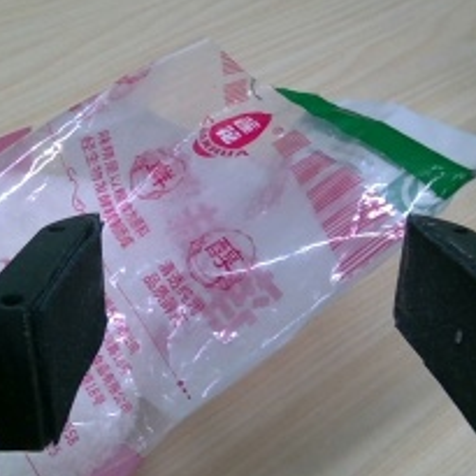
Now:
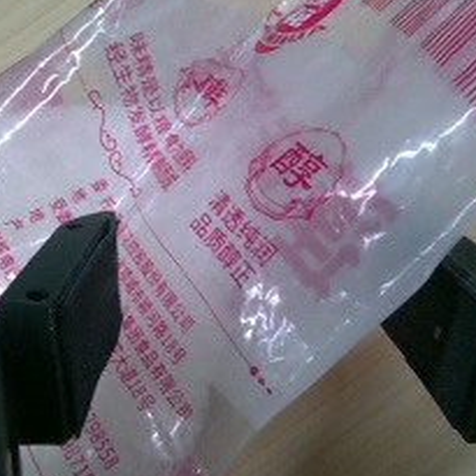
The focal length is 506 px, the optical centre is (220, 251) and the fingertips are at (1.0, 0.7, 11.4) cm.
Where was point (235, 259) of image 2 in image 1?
[174, 308]
